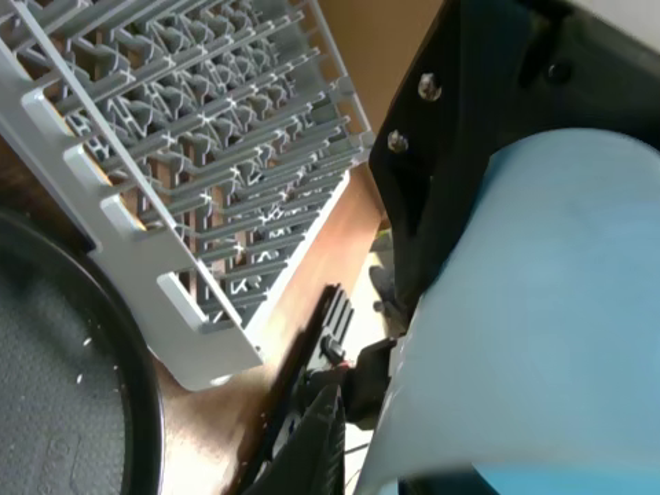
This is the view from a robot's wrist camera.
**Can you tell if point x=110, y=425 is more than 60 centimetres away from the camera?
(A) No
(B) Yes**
(A) No

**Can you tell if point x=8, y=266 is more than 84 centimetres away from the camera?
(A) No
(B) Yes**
(A) No

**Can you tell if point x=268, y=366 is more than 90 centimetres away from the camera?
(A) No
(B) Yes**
(A) No

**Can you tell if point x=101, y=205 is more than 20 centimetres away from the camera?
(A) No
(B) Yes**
(B) Yes

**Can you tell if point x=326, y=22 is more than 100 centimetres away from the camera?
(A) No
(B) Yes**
(A) No

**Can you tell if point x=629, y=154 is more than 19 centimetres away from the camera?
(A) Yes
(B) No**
(B) No

